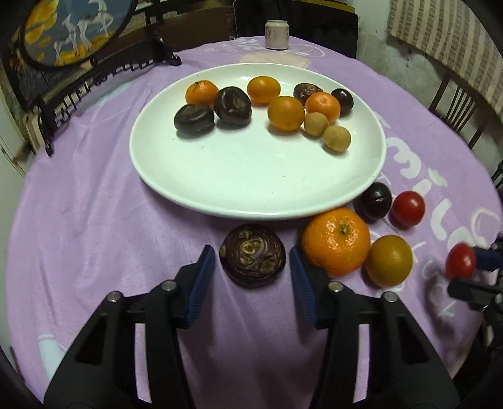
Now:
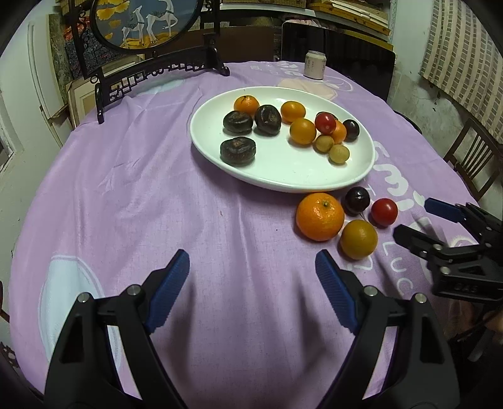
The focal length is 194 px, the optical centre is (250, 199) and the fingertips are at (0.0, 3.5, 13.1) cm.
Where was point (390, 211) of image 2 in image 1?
[416, 208]
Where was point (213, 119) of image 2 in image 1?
[162, 121]
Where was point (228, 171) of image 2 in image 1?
[186, 206]
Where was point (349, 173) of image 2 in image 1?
[358, 166]
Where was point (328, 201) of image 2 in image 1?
[346, 224]
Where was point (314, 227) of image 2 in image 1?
[332, 268]
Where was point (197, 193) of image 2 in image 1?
[155, 239]
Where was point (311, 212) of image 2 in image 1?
[325, 249]
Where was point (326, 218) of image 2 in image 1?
[348, 252]
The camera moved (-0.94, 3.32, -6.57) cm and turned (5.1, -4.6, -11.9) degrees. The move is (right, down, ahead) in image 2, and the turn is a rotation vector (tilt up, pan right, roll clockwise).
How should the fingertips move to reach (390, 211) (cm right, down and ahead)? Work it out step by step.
In image 1: (416, 208)
Lens distortion: too large to triangulate
Depth ≈ 16.5 cm
Right of the camera ≈ 14.7 cm
Down from the camera ≈ 1.2 cm
Offset = (right, down, depth) − fingertips = (14.7, 1.2, 16.5) − (0.0, 3.5, 13.1) = (14.7, -2.3, 3.4) cm
Would the fingertips close on that exact spot? no
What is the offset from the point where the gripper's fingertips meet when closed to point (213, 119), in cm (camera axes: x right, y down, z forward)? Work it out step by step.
In image 1: (162, 121)
Lens distortion: too large to triangulate
Depth ≈ 26.7 cm
Right of the camera ≈ -5.5 cm
Down from the camera ≈ -12.0 cm
Offset = (right, down, depth) − fingertips = (-5.5, -12.0, 26.7) − (0.0, 3.5, 13.1) = (-5.5, -15.5, 13.6) cm
Would the fingertips close on that exact spot? no
